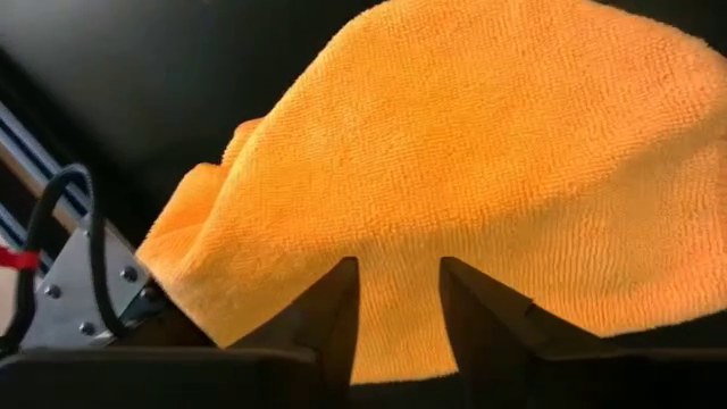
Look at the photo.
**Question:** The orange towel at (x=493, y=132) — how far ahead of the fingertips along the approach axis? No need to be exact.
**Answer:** About 2 centimetres

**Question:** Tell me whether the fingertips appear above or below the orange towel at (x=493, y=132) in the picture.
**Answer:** Below

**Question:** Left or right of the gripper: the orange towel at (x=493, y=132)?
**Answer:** Right

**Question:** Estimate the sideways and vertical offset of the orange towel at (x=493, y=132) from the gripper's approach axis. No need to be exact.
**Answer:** Right: 3 centimetres and up: 4 centimetres

